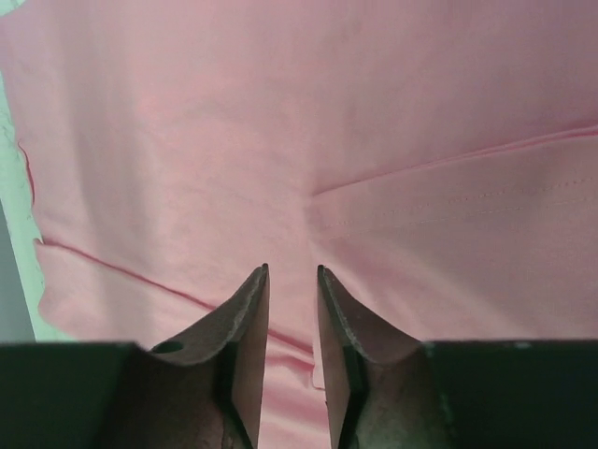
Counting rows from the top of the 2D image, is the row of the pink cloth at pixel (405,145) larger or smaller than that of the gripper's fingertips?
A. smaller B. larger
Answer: A
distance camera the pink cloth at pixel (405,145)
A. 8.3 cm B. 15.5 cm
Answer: B
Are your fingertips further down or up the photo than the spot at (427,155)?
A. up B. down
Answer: B
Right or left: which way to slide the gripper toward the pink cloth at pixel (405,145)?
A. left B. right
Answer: B
